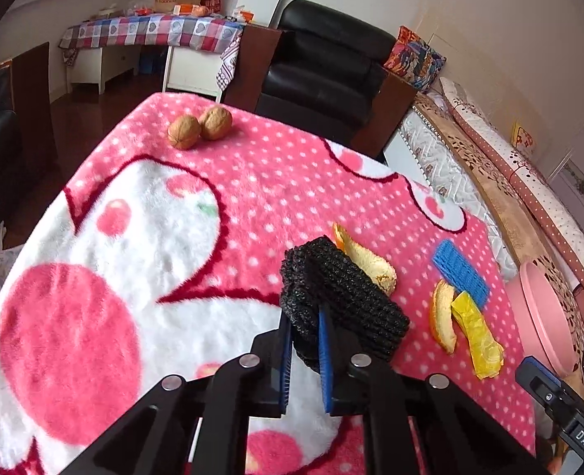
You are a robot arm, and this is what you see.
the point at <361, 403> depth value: 6.2 cm.
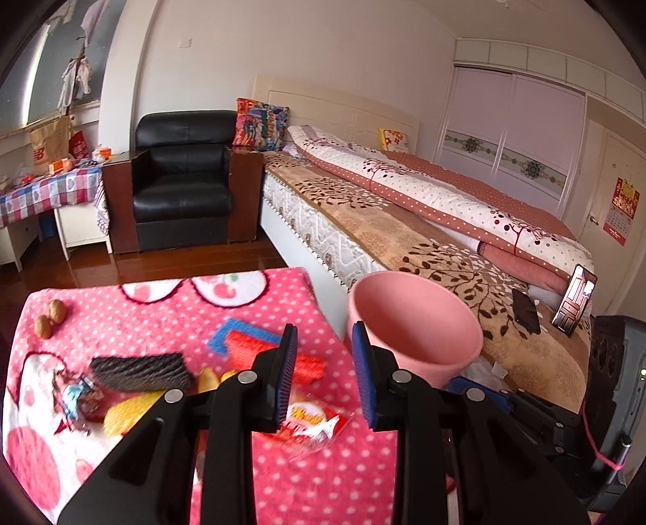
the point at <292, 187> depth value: 100.5 cm.
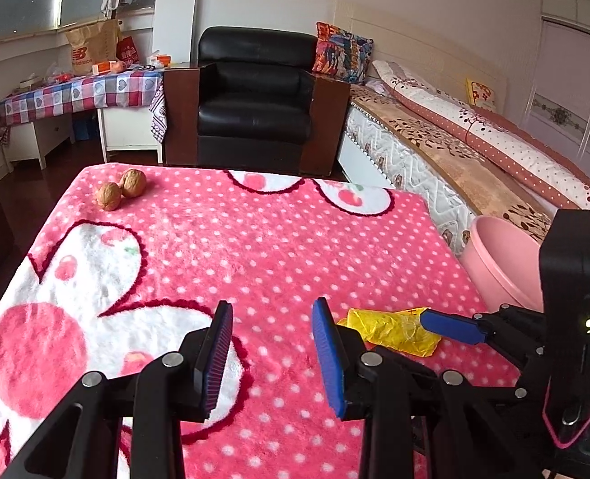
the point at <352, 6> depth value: 136.5 cm.
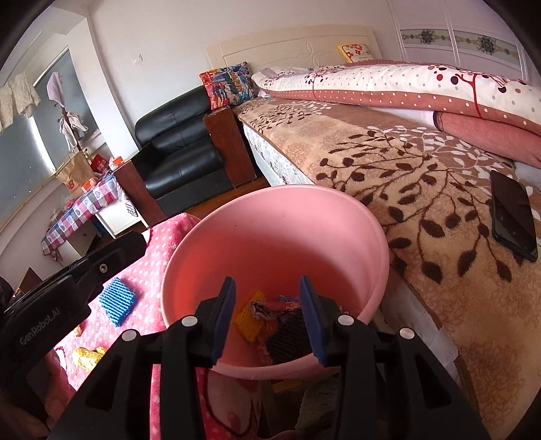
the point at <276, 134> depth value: 55.3 cm.
